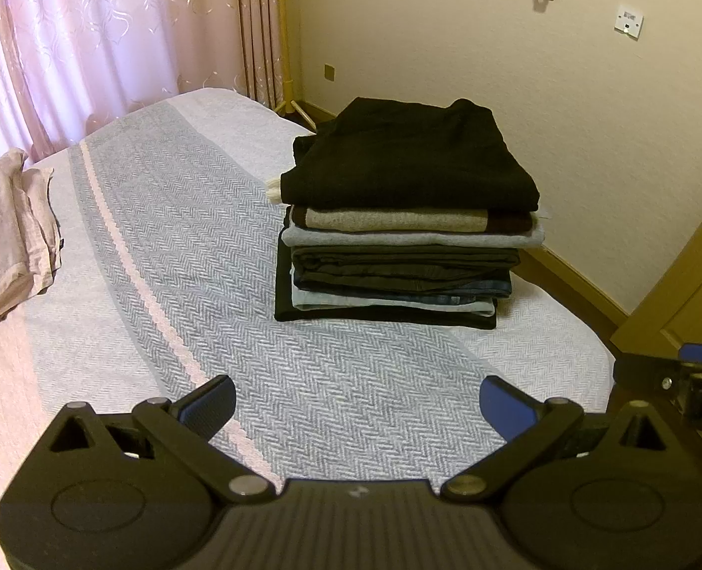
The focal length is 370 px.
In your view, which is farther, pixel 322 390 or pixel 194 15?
pixel 194 15

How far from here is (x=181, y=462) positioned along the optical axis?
2.60 inches

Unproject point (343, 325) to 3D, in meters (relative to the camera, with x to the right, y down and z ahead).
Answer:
(-0.009, 0.052, 0.480)

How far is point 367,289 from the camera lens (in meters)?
0.460

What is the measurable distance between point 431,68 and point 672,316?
54.89 inches

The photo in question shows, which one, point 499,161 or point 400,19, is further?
point 400,19

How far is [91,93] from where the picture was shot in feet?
4.087

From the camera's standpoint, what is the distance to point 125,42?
1208 mm

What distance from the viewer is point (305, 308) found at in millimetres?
480

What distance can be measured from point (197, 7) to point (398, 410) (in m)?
1.964

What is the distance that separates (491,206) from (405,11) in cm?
150.3

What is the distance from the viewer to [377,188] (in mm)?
376

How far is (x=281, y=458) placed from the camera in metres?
0.368

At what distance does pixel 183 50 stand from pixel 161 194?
1.319 metres

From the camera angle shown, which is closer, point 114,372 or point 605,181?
point 114,372

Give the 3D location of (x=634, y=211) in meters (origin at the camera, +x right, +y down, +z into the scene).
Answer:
(0.995, -0.271, 1.025)

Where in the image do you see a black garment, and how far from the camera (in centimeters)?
(408, 168), 38.2 centimeters

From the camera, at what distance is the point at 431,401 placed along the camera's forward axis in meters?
0.401
